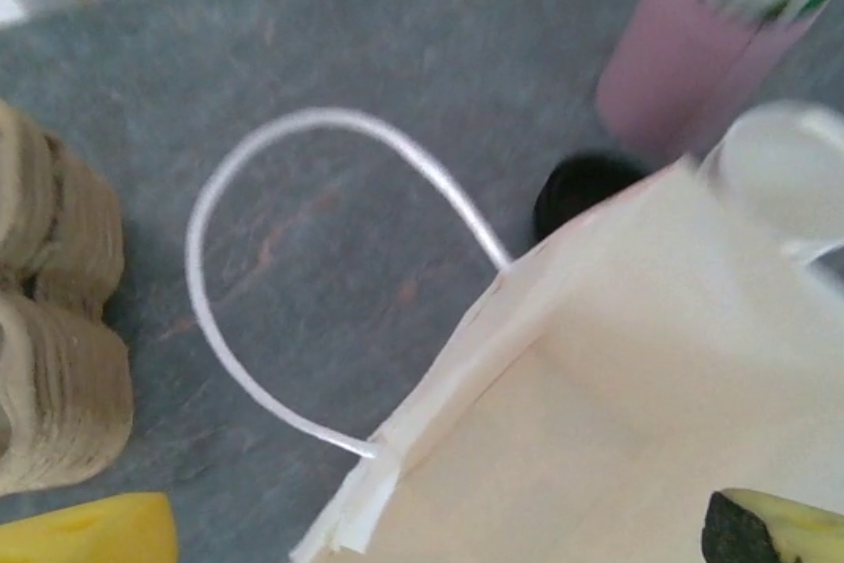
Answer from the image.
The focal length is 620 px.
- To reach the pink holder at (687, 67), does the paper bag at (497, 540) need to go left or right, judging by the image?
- right
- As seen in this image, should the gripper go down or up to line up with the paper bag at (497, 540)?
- down
